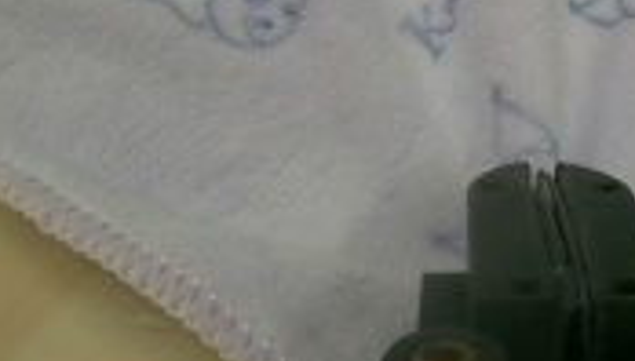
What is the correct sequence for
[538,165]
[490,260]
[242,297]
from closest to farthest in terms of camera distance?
[490,260] < [242,297] < [538,165]

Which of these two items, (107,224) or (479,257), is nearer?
(479,257)

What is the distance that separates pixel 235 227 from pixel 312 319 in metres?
0.020

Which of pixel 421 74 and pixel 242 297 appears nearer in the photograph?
pixel 242 297

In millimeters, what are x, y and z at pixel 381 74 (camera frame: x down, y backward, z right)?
(-18, -138, 11)

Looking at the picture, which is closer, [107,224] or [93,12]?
[107,224]

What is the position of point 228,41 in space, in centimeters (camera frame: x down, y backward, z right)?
(-2.4, -14.2, -1.5)

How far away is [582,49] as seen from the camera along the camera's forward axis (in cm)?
14.3

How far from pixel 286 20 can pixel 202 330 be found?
6.4cm

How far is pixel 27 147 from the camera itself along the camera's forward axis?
12.3 centimetres

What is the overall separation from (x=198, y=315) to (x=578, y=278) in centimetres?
4.8

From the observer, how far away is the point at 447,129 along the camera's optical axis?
0.129 m

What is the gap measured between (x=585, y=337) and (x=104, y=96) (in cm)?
8.8

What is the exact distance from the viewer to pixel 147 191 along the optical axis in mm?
123

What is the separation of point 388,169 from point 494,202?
3.3 cm

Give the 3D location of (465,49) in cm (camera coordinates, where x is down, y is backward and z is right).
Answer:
(-2.3, -13.9, 2.6)

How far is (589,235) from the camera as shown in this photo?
0.278 ft

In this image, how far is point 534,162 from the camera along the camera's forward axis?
127 mm

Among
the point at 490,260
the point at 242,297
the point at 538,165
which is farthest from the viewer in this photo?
the point at 538,165

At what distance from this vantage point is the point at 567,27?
0.146m

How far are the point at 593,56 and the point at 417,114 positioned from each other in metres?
0.038

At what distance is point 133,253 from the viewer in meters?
0.110

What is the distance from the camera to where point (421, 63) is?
0.453 feet
